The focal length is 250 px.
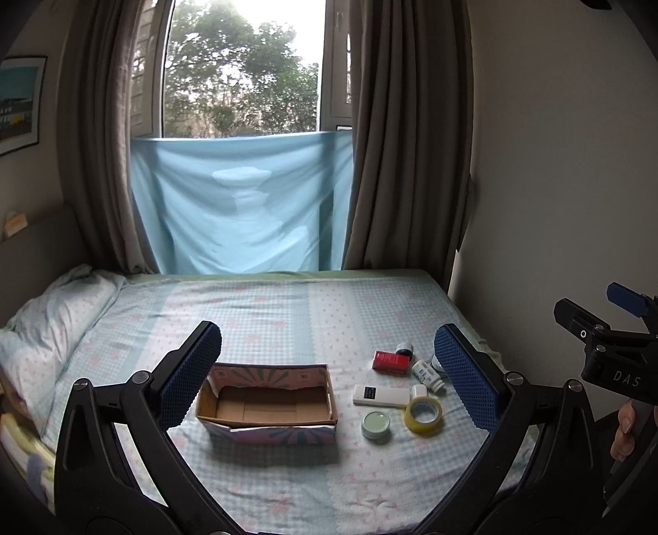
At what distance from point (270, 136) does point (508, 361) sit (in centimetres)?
145.4

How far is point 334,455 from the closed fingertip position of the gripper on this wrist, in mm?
518

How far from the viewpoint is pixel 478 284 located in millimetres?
1062

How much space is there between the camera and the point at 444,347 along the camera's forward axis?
108 mm

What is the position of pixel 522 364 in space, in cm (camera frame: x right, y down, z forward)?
(73.0, 41.0, 69.3)

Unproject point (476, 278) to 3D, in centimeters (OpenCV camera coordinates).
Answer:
(70.1, 10.9, 107.9)

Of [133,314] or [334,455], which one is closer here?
[334,455]

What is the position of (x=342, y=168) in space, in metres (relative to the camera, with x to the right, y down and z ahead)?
(0.060, -0.422, 1.185)

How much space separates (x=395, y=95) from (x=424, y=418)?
1.098 meters

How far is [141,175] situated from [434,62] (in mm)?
1525

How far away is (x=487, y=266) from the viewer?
3.249ft

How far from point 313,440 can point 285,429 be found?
7.6 centimetres

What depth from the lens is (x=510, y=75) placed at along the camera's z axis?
0.611 meters

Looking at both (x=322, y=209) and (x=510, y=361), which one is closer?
(x=510, y=361)

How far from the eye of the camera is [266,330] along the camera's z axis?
82.1cm

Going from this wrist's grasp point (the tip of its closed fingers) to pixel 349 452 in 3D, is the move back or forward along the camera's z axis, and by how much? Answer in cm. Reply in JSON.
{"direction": "forward", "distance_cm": 31.9}

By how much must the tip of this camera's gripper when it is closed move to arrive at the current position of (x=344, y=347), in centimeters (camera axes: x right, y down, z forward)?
(4.5, 25.3, 63.3)

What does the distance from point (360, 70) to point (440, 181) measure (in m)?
0.594

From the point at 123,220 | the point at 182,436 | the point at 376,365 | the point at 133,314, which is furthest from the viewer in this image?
the point at 123,220

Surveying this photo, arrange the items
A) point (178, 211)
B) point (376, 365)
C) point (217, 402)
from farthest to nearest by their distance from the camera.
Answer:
point (178, 211) > point (376, 365) > point (217, 402)

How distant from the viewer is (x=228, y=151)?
1092 millimetres

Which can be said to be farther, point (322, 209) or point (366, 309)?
point (322, 209)

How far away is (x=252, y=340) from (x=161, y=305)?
471mm

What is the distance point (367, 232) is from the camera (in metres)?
1.135

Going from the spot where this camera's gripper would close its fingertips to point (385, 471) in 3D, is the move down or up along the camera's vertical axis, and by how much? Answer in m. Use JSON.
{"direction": "down", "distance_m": 0.437}

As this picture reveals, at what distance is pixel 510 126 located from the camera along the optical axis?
714mm

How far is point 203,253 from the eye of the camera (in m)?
1.311
